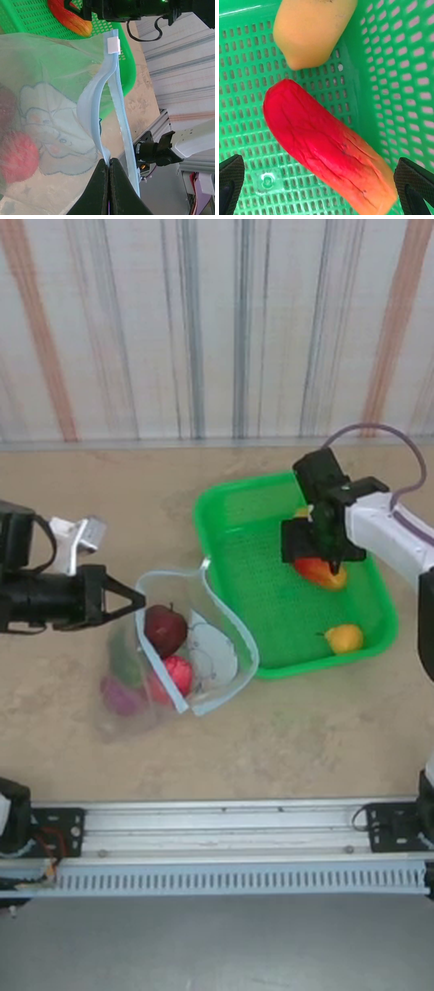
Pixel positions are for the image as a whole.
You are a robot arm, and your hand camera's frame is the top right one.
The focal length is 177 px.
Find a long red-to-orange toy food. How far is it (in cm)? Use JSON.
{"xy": [323, 148], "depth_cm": 11.2}
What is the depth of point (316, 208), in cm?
16.0
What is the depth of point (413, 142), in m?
0.104
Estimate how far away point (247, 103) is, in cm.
15.5
